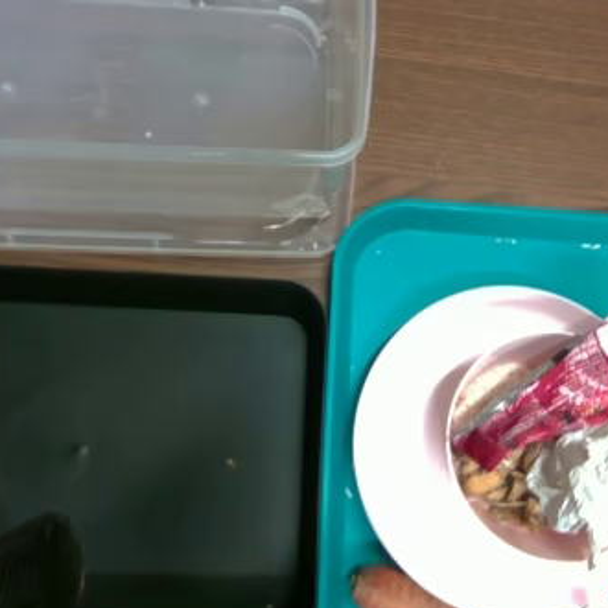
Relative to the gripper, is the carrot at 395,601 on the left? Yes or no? No
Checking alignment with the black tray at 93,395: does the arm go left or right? Left
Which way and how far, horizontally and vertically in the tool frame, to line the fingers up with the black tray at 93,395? Left by 15.6 centimetres, then down by 10.8 centimetres
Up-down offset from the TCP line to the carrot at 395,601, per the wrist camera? Down by 18.9 centimetres
